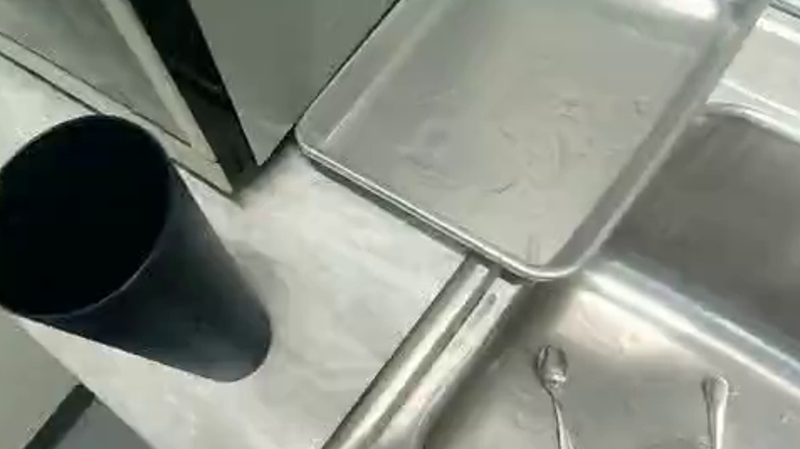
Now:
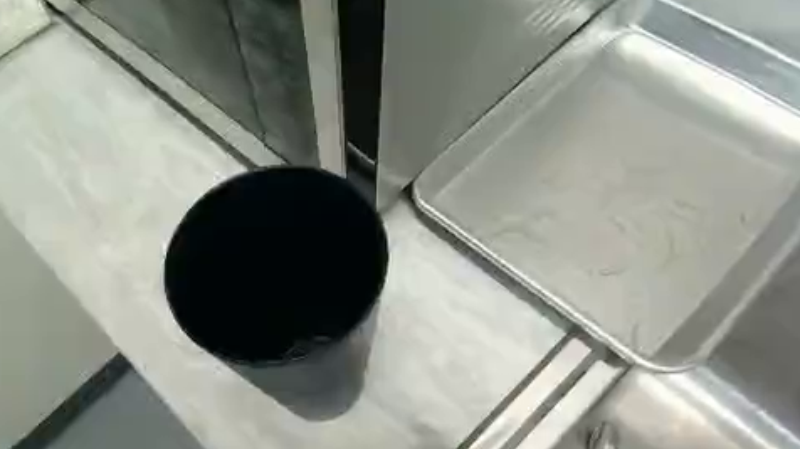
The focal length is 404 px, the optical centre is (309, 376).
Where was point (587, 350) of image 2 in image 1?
[484, 271]
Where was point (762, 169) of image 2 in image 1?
[657, 52]
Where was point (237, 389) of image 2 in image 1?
[155, 363]
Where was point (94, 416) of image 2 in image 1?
[86, 422]
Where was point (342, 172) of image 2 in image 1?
[191, 123]
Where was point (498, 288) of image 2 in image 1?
[395, 222]
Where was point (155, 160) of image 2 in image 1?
hidden
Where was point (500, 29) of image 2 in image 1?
out of view
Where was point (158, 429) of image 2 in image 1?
hidden
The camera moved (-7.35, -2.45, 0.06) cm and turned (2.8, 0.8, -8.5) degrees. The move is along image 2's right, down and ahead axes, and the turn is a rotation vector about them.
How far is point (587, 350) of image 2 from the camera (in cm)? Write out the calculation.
Match in image 1: (484, 271)
Lens distortion: small
Corrected for the turn = (484, 271) rotated by (-2.8, -0.8, 8.5) degrees = (488, 318)
Shift in x = 488 - 587 = -99 px
Pixels from centre = 488 - 309 = 179 px
Depth = (focal length * move right - pixels from centre * move ahead) / shift = (404 * (-7.35) - 179 * 0.06) / (-99) = (-2969.4 - 10.74) / (-99) = -2980.14 / (-99) = 30.1 cm
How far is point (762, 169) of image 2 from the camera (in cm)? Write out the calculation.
Match in image 1: (657, 52)
Lens distortion: too large to triangulate
Depth ≈ 32.0 cm
